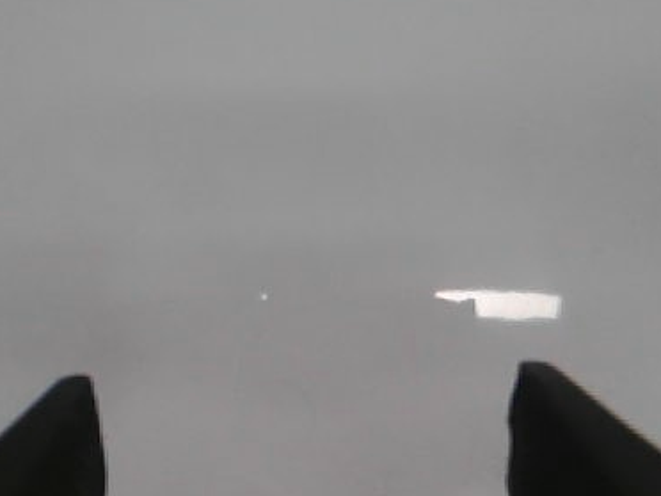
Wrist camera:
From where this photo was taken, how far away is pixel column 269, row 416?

308 millimeters

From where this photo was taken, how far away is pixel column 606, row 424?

99 millimeters

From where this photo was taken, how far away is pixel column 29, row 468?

89 millimeters

